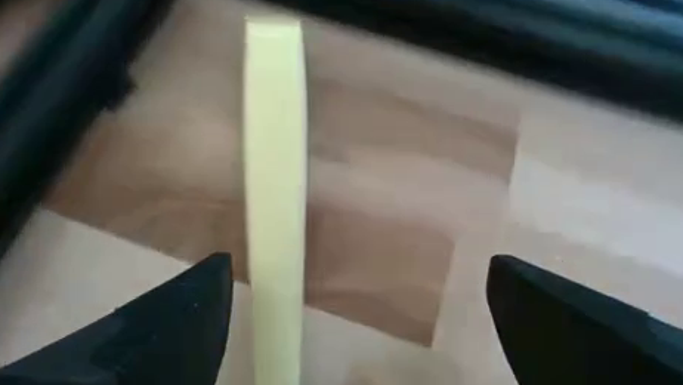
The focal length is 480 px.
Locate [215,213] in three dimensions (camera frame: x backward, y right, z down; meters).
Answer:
(-0.140, -0.038, 0.006)

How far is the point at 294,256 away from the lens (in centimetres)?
12.9

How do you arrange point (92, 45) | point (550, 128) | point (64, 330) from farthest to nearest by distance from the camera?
point (550, 128) → point (92, 45) → point (64, 330)

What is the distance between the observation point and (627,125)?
17.4cm

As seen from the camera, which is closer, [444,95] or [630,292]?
[630,292]

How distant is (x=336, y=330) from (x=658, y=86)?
0.138 metres

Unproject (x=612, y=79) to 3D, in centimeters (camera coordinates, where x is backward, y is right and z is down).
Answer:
(-17.3, 9.4, -3.9)

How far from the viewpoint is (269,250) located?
129 mm

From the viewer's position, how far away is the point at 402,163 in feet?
0.511

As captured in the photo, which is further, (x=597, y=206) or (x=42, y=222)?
(x=597, y=206)

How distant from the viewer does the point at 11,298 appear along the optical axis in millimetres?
120

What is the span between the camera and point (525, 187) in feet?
0.516

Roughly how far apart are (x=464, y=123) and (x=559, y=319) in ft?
0.322

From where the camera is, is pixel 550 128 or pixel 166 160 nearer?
pixel 166 160

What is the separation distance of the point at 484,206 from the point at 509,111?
40 millimetres

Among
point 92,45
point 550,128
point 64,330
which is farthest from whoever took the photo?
point 550,128

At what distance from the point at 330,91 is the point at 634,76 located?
104 millimetres

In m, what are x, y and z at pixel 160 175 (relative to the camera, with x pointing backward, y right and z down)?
(-0.143, -0.056, -0.005)

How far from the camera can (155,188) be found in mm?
141

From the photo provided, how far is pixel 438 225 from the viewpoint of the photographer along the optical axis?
14.7 centimetres

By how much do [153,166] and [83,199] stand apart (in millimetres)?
22

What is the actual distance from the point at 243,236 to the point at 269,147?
0.027 metres

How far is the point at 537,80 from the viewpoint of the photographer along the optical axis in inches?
7.05
